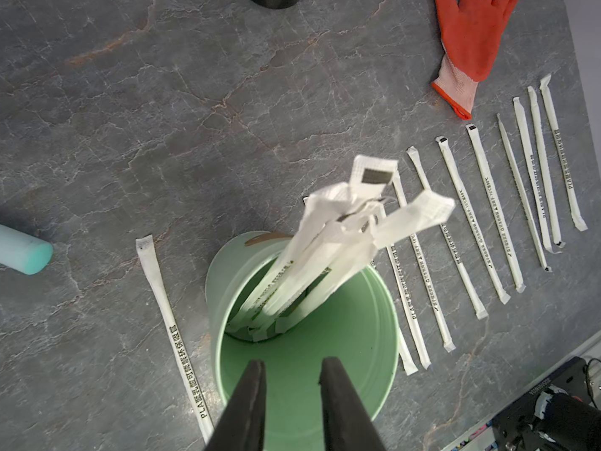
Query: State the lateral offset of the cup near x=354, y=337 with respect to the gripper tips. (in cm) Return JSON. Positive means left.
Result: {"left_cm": -4.6}
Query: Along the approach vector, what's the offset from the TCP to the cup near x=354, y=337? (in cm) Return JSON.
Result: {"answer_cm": 7.8}
